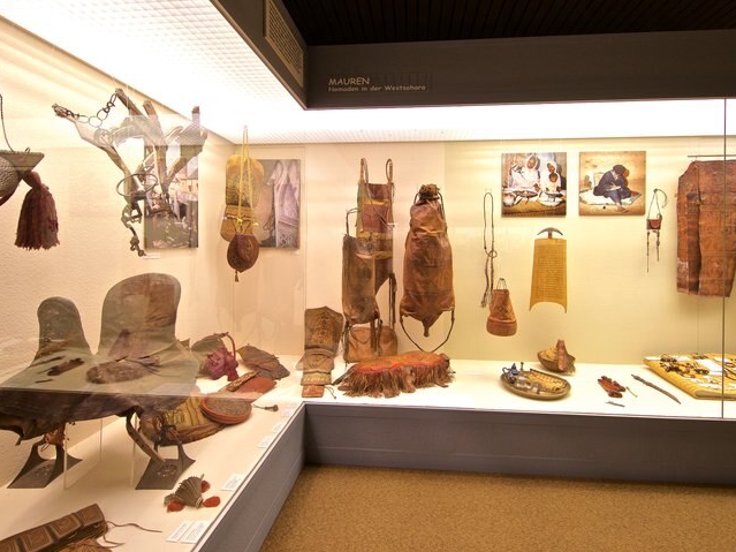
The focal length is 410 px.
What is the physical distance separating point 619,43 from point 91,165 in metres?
3.00

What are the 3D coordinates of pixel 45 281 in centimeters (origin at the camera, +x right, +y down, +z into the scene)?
(-110, 2, 143)

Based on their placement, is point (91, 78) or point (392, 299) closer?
point (91, 78)

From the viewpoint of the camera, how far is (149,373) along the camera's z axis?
1619 mm

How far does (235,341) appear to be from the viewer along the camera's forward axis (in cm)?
253

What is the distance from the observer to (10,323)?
1.31 m

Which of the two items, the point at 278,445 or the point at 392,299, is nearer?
the point at 278,445

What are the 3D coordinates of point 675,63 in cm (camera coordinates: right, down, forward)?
(195, -134, 250)

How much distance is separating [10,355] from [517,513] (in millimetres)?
2364

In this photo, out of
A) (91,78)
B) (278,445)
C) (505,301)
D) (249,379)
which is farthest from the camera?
(505,301)

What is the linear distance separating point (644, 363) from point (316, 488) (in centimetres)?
264

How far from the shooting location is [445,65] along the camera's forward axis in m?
2.70

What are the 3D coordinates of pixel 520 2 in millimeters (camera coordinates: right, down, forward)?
(1019, -1814, 2670)

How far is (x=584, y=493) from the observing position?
235cm

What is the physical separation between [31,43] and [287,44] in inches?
51.6

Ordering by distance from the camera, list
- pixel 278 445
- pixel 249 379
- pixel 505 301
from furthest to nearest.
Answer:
pixel 505 301 > pixel 249 379 > pixel 278 445

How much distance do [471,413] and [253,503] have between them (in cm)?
135

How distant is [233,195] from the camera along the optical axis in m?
2.31

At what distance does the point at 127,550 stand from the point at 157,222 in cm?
119

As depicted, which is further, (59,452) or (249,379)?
(249,379)

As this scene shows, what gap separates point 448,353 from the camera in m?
3.31

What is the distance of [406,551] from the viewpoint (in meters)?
1.94

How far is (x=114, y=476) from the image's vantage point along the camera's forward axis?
162cm
